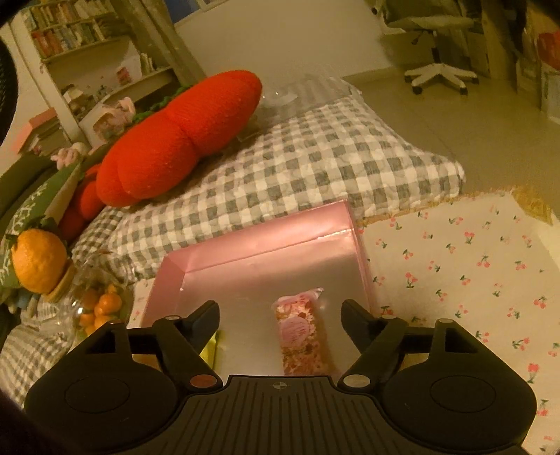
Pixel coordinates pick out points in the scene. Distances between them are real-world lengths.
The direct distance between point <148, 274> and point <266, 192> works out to 0.244m.
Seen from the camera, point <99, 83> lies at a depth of 1.302m.
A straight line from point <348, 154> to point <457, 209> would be 0.151m long.
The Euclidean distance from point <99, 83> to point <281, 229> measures 2.014m.
